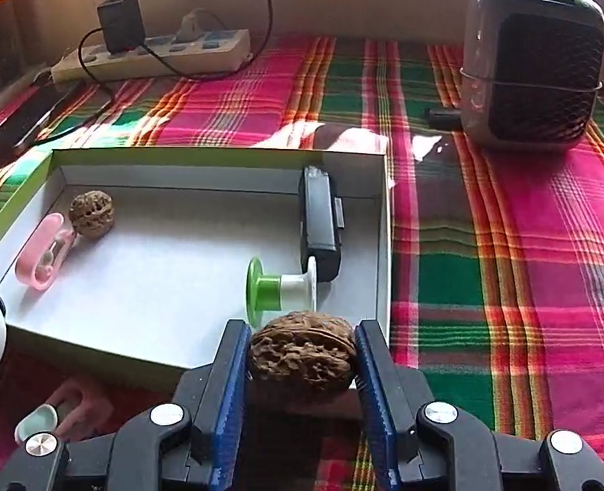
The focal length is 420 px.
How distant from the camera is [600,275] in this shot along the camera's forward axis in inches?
8.46

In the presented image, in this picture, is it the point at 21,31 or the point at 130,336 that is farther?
the point at 21,31

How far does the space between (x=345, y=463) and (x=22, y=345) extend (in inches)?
6.59

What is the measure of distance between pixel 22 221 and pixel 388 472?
28.0 centimetres

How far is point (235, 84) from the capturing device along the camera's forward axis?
40.2 cm

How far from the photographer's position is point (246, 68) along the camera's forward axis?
429mm

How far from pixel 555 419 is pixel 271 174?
214 millimetres

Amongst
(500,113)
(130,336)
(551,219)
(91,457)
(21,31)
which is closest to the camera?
(91,457)

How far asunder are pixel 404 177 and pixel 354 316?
12.2 cm

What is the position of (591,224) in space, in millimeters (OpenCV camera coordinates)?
(202, -12, 244)

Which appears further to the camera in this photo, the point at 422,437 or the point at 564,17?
the point at 564,17

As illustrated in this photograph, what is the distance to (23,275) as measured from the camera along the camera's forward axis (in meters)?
0.212

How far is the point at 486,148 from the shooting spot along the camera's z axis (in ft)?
1.008

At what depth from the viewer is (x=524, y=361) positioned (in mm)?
183

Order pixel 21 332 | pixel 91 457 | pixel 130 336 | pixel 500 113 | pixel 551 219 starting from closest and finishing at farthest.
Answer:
pixel 91 457
pixel 21 332
pixel 130 336
pixel 551 219
pixel 500 113

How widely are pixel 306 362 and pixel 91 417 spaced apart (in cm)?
11.9

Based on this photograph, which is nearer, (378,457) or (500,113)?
(378,457)

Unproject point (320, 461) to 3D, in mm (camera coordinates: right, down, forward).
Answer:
(8, 90, 160)

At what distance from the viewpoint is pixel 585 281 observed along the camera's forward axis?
0.702 ft

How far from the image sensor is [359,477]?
15.5 cm

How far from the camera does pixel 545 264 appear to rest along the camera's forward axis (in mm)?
225

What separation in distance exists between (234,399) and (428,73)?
0.414 m

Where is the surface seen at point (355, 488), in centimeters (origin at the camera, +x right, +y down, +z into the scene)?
(2.2, 9.9, 15.1)
